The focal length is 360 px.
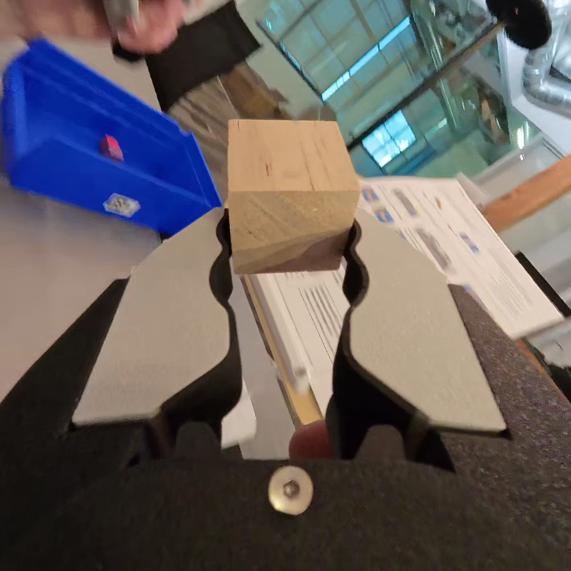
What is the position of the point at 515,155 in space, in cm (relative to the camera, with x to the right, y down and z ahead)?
(237.4, -136.9, 355.4)

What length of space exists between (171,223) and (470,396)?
58.5 cm

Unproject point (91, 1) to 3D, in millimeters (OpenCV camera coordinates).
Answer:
(-129, -189, 216)

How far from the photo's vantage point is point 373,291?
0.090m

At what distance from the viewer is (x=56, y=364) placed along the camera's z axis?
72mm

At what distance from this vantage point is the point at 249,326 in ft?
2.219

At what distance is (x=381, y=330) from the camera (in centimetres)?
8.0

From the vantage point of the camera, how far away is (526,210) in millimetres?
2316

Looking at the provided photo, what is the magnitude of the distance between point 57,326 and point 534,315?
59.6 cm

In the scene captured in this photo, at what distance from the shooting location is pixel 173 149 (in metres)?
0.687

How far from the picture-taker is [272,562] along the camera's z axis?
0.047 m

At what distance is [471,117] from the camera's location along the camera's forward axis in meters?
4.544

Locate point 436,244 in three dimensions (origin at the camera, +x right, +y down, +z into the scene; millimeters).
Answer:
(216, -63, 508)

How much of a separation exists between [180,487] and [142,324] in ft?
0.121

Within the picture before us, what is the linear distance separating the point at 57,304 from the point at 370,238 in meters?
0.405

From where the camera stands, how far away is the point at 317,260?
126 mm
